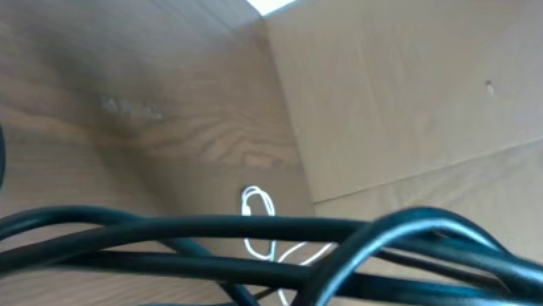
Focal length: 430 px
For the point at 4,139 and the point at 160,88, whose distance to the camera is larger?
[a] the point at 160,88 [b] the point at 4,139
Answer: a
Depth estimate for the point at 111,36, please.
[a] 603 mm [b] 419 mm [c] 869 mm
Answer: b
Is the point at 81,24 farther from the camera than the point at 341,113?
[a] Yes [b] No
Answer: b
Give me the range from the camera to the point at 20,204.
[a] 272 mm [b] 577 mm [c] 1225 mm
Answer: a
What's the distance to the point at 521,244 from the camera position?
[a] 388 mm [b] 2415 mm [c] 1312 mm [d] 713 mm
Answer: d
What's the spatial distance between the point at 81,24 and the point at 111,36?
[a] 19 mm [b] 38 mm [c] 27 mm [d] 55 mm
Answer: b
